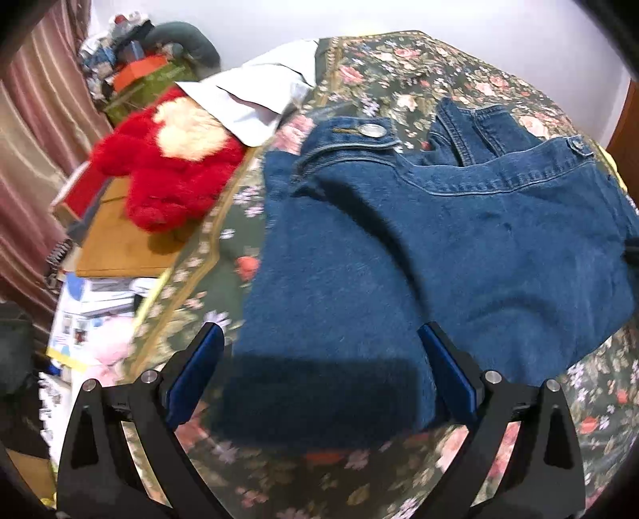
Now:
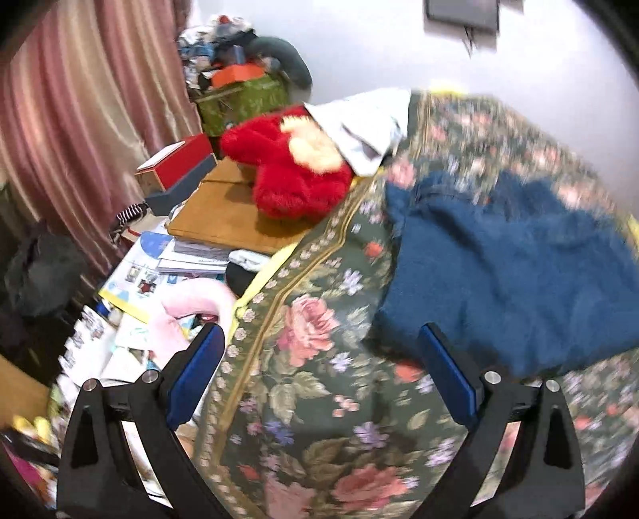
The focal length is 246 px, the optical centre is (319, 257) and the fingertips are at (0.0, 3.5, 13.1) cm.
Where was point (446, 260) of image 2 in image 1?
[343, 262]
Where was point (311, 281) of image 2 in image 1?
[165, 342]
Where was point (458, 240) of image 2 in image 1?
[366, 225]
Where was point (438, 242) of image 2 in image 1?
[333, 234]
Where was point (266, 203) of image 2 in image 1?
[140, 219]
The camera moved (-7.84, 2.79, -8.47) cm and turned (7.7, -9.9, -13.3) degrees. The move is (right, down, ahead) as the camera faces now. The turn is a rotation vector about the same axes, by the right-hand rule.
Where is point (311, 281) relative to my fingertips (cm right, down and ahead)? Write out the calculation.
Match in image 1: (165, 342)
Lens distortion: too large to triangulate
Depth: about 22.1 cm
Right of the camera = (x - centre x) * depth / focal length = (311 - 319) * 22.1 / 246 = -0.7 cm
Down from the camera = (y - centre y) * depth / focal length = (281 - 257) * 22.1 / 246 = 2.2 cm
Offset = (right, down, depth) - fingertips = (-0.7, 2.2, 22.1) - (0.0, 3.5, 13.1) = (-0.7, -1.3, 9.0) cm
Between the fingers? no
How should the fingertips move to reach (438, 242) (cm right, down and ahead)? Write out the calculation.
Match in image 1: (333, 234)
Lens distortion: too large to triangulate
Depth: about 20.9 cm
Right of the camera: about 11.0 cm
Down from the camera: about -1.4 cm
Offset = (right, down, depth) - fingertips = (11.0, -1.4, 20.9) - (0.0, 3.5, 13.1) = (11.0, -4.9, 7.8) cm
Between the fingers? no
